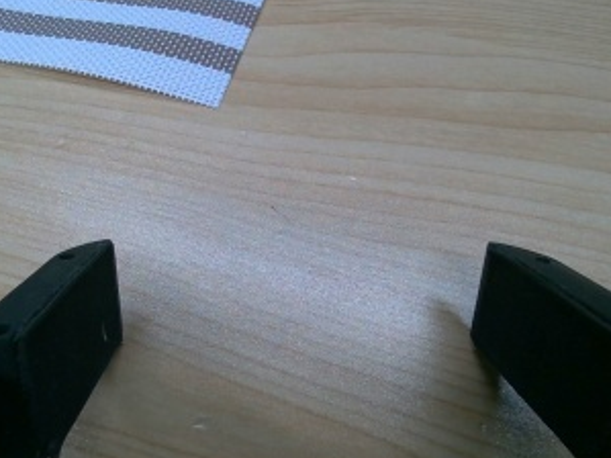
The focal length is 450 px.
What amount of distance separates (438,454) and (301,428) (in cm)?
2.8

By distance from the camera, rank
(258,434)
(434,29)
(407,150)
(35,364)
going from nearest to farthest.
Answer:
(35,364) < (258,434) < (407,150) < (434,29)

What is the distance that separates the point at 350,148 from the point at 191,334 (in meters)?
0.069

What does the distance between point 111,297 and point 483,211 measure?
9.7 cm

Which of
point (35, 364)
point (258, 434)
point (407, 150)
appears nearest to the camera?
point (35, 364)

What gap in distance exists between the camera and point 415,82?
0.147m

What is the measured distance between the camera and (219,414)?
9.2cm

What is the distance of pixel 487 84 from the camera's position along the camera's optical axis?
5.88 inches

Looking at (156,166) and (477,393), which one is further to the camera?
(156,166)

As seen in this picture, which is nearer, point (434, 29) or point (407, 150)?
point (407, 150)

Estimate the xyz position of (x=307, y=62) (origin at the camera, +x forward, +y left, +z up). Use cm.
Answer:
(14.7, 0.0, 5.5)

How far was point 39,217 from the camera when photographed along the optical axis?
0.110 meters

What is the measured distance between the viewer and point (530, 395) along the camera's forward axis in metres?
0.079

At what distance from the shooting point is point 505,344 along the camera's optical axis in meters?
0.084

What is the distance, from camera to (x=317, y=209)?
120 millimetres

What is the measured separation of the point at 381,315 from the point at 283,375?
2.7 cm

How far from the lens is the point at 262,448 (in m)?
0.090

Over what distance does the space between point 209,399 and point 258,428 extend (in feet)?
0.039

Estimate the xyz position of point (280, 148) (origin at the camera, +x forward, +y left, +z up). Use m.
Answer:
(0.129, 0.007, 0.023)

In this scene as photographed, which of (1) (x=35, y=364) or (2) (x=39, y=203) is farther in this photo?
(2) (x=39, y=203)

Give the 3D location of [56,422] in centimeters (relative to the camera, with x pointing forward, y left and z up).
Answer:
(6.2, 3.7, -2.9)

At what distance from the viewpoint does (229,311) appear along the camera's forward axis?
10.3 cm

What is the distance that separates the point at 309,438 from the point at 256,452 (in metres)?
0.011
